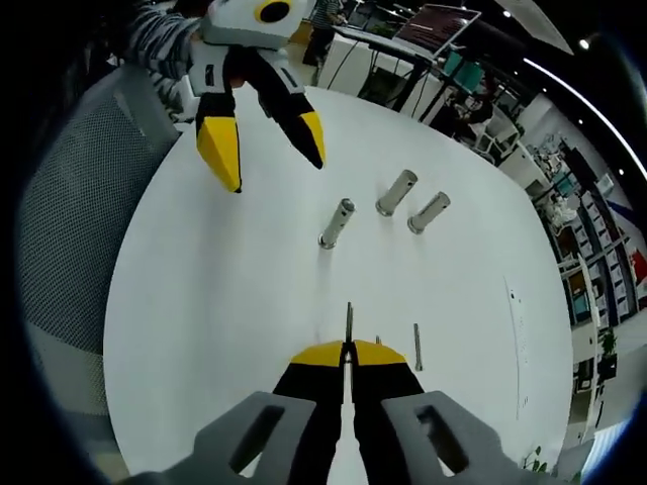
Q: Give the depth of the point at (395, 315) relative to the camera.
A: roughly 208mm
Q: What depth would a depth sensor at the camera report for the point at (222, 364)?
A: roughly 138mm
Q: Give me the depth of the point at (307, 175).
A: roughly 258mm
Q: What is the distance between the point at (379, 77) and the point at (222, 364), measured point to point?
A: roughly 2467mm
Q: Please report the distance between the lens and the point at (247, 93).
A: roughly 320mm
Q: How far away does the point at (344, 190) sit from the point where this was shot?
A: roughly 265mm
